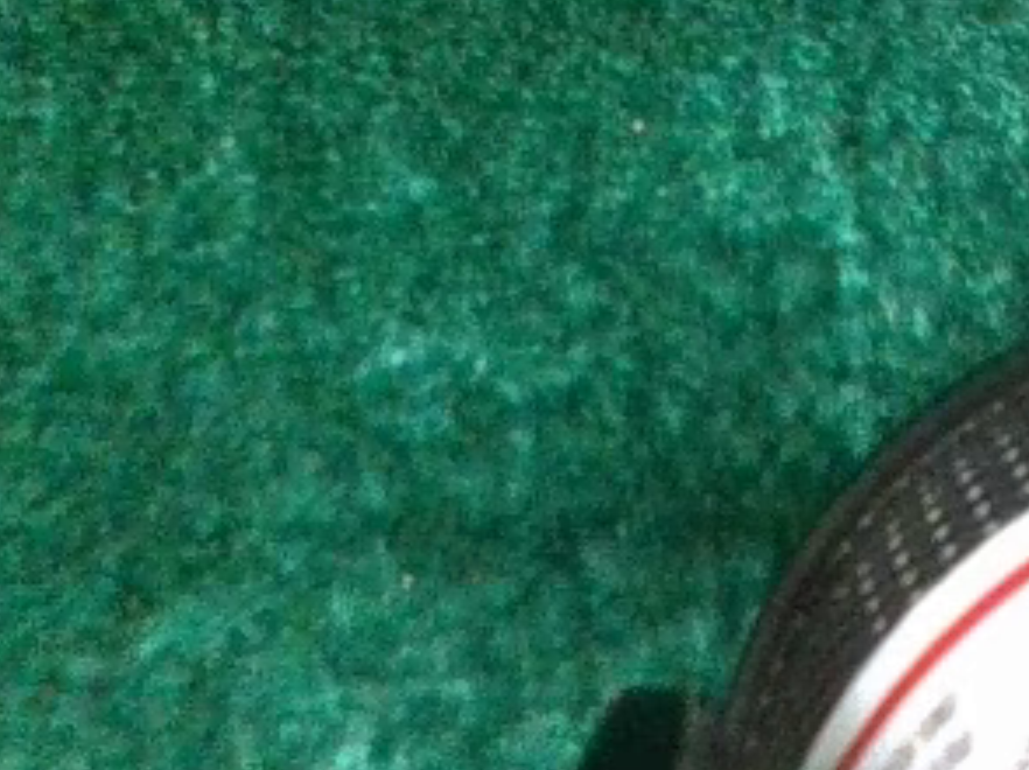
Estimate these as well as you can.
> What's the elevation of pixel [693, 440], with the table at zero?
0.0 centimetres
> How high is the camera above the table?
20.6 centimetres
